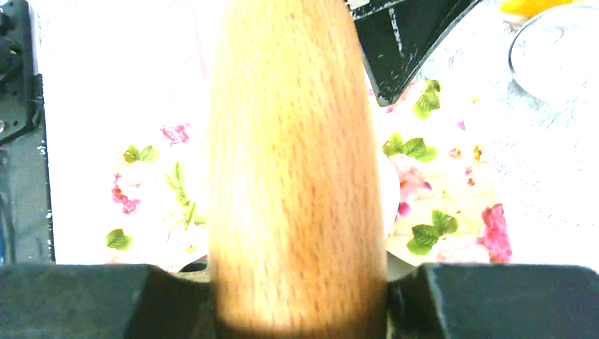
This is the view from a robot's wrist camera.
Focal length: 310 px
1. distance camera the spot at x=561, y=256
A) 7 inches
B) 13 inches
A
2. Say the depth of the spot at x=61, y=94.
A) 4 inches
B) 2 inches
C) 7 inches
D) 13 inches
D
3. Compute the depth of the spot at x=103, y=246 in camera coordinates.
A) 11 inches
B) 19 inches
A
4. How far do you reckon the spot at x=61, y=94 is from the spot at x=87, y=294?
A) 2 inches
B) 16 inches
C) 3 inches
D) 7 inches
B
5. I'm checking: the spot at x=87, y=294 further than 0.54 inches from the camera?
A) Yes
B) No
A
